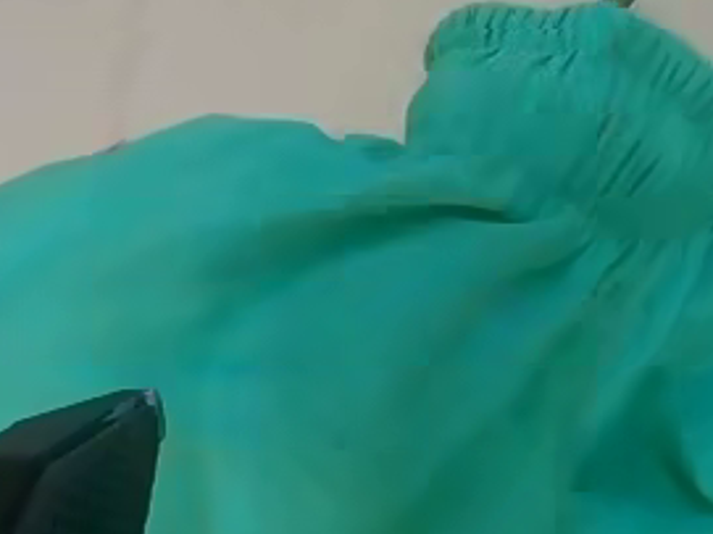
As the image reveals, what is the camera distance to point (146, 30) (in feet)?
1.403

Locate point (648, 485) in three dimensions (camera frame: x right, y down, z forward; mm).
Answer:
(53, 39, 182)

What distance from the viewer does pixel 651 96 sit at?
186 mm

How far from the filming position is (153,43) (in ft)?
1.379

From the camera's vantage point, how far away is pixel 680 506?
0.184 metres

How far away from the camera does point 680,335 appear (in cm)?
17.7

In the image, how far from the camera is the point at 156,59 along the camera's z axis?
41.2 centimetres

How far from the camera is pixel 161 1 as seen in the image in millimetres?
438

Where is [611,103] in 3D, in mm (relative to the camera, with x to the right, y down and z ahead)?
(45, -29, 183)

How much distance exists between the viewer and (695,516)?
0.185 m

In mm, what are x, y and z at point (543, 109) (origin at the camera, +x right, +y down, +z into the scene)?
(33, -27, 181)

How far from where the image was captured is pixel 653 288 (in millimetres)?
186
